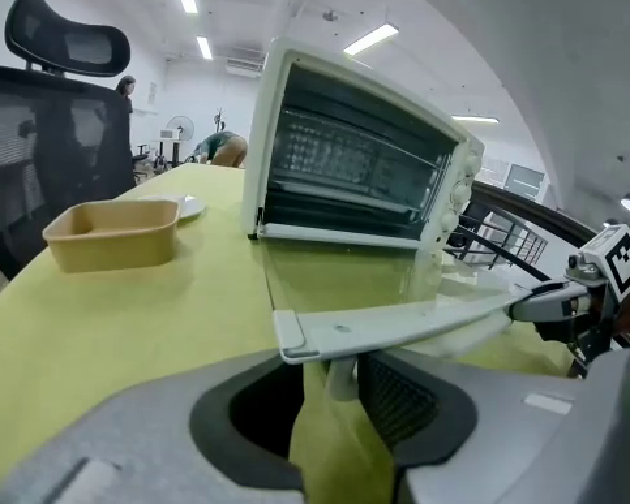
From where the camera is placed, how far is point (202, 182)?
21.83 inches

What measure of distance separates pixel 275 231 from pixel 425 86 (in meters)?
5.065

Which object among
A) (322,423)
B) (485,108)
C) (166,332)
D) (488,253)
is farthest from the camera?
(485,108)

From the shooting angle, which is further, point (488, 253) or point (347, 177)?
point (488, 253)

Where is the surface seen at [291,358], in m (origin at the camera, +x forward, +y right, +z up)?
(0.090, -0.012, -0.053)

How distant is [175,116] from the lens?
3.881 metres

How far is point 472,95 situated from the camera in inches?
101.12

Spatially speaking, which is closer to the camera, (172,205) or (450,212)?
(172,205)

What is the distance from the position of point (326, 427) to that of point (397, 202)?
0.379 metres

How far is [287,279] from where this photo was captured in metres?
0.237

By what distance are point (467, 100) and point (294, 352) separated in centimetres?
522.7

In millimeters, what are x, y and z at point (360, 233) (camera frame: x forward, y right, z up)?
(341, 81, 33)

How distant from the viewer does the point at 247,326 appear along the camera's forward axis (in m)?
0.165

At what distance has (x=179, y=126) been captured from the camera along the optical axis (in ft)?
13.037

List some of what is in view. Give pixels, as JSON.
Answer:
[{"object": "bar", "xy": [410, 327]}]

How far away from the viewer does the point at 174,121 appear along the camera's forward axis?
12.722 feet

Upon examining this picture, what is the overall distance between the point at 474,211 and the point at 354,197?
2.024m

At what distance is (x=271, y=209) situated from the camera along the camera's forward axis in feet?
1.006
